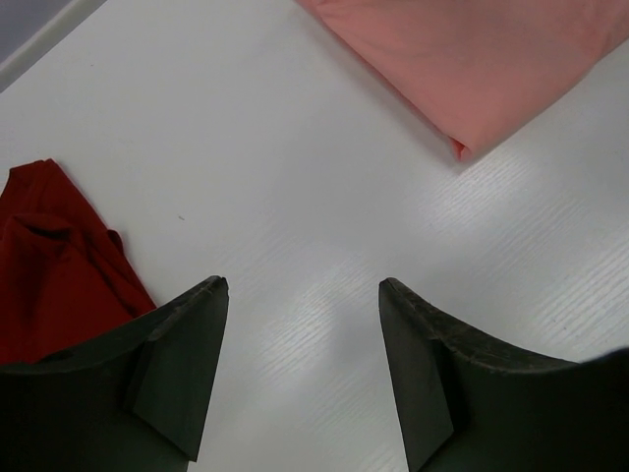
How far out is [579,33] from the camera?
0.296 metres

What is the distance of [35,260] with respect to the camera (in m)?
0.315

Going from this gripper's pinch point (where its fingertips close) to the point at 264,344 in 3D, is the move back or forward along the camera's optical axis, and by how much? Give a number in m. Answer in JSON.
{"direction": "forward", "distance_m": 0.164}

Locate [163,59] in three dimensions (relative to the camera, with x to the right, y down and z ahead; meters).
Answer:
(-0.150, -0.177, 0.371)

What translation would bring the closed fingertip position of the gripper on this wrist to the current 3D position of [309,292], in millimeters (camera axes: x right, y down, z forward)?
(-1, 25, 164)

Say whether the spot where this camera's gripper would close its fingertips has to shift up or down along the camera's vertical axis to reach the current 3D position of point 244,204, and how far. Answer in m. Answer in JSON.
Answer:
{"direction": "up", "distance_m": 0.049}

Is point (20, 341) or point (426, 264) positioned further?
point (20, 341)

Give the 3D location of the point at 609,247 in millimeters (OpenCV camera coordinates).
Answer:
(215, 4, 279)

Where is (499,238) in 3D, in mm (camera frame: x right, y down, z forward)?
(140, -2, 293)

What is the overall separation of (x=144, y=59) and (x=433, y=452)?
0.418m

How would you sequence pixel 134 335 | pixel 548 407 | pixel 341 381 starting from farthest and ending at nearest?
pixel 341 381 > pixel 134 335 > pixel 548 407

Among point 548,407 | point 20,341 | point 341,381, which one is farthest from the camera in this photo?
point 20,341

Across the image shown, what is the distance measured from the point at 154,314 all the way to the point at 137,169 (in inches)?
11.65

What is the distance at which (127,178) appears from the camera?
35.9cm

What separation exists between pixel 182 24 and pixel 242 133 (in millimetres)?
136

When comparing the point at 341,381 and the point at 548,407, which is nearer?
the point at 548,407

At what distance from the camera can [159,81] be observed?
368 millimetres

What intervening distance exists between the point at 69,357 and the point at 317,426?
25.7 centimetres

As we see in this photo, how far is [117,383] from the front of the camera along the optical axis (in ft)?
0.231

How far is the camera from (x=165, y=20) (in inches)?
14.87

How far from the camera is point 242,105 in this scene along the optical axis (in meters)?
0.349

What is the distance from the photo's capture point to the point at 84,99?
0.381 metres

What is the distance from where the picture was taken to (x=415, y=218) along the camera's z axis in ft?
1.007

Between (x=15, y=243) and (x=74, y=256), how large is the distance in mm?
41

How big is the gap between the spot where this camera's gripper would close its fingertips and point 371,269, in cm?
16.5

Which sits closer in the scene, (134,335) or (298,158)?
(134,335)

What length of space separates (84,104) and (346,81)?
262mm
